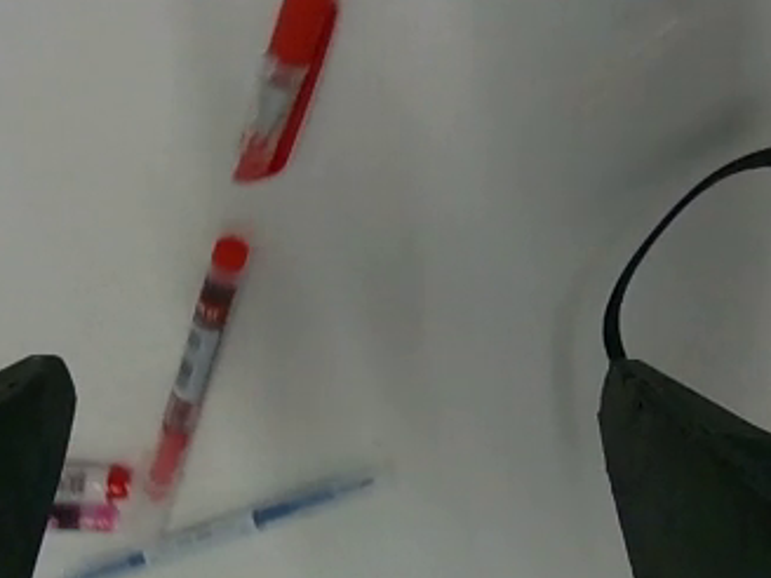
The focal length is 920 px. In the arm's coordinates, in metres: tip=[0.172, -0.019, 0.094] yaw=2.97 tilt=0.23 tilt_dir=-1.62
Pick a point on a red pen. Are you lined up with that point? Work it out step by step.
Red pen: at (309, 8)
Where the gripper would land: (356, 105)
Offset right in the picture ≈ -0.010 m
Offset up in the picture ≈ 0.028 m
Picture right, in the arm's axes = (cos(yaw), sin(yaw)) = (cos(2.97), sin(2.97)) = (-0.985, 0.171)
Picture up, in the arm's axes = (-sin(yaw), cos(yaw)) = (-0.171, -0.985)
Move = offset right × picture right + offset up × picture up = -0.010 × (-0.985, 0.171) + 0.028 × (-0.171, -0.985) = (0.005, -0.029) m
Target = tip + move = (0.172, -0.019) + (0.005, -0.029) = (0.177, -0.048) m
Length of the move = √(0.005² + (-0.029)²) = 0.029 m
Lined up (within 0.02 m)? 0.029 ≥ 0.02, so no
